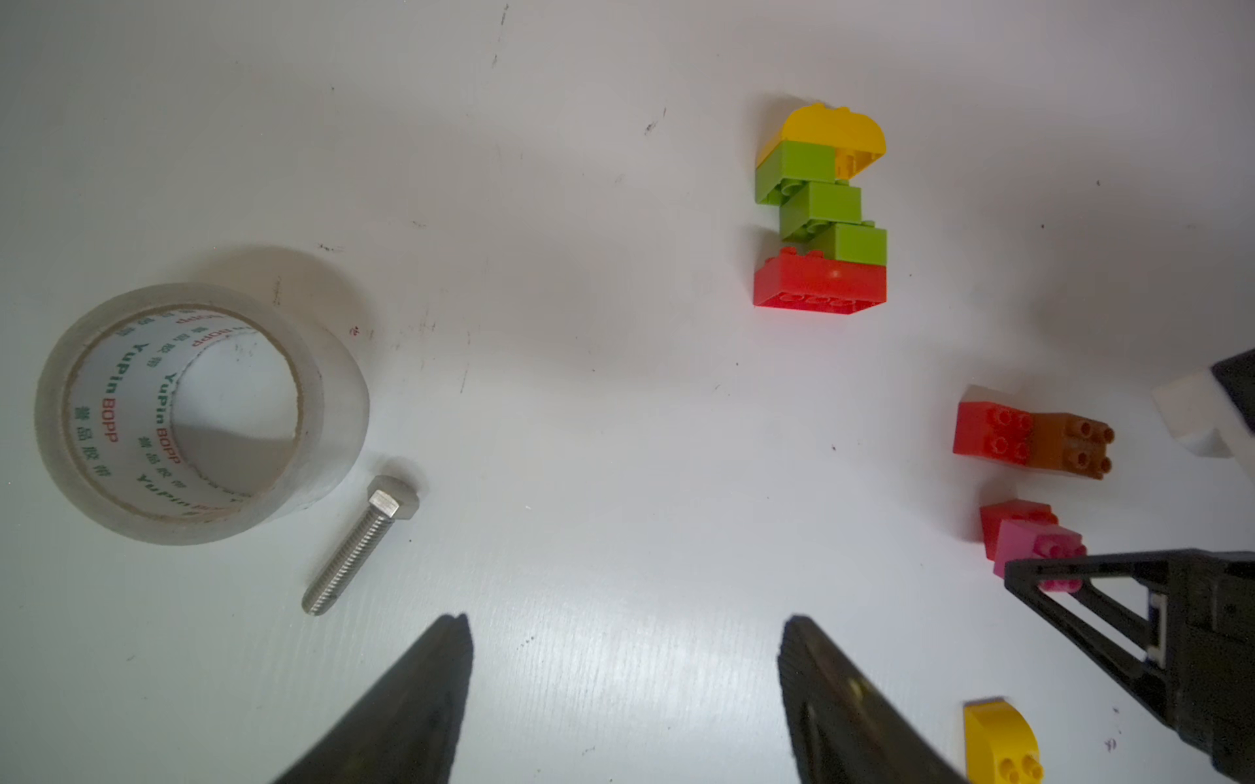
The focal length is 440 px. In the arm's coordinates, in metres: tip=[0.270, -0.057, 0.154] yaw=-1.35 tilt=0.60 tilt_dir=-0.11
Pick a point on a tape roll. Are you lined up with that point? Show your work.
Tape roll: at (119, 360)
Going straight down, the gripper lands at: (567, 517)
Error right in the image: about -0.183 m
Error up in the image: about 0.070 m
Image right, in the arm's axes = (cos(yaw), sin(yaw)) = (cos(-1.35), sin(-1.35)) = (0.219, -0.976)
Image up, in the arm's axes = (-sin(yaw), cos(yaw)) = (0.976, 0.219)
Move = error right * image right + error up * image up = -0.183 * (0.219, -0.976) + 0.070 * (0.976, 0.219) = (0.028, 0.194) m
Target = tip + move = (0.270, -0.057) + (0.028, 0.194) = (0.298, 0.137) m
Length of the move = sqrt(0.028^2 + 0.194^2) = 0.196 m
Lined up (within 0.02 m)? 0.196 >= 0.02, so no
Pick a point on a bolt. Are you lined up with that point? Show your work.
Bolt: at (389, 496)
Going straight down, the gripper lands at: (567, 517)
Error right in the image: about -0.084 m
Error up in the image: about 0.016 m
Image right, in the arm's axes = (cos(yaw), sin(yaw)) = (cos(-1.35), sin(-1.35)) = (0.219, -0.976)
Image up, in the arm's axes = (-sin(yaw), cos(yaw)) = (0.976, 0.219)
Move = error right * image right + error up * image up = -0.084 * (0.219, -0.976) + 0.016 * (0.976, 0.219) = (-0.003, 0.085) m
Target = tip + move = (0.270, -0.057) + (-0.003, 0.085) = (0.267, 0.028) m
Length of the move = sqrt((-0.003)^2 + 0.085^2) = 0.085 m
Lined up (within 0.02 m)? 0.085 >= 0.02, so no
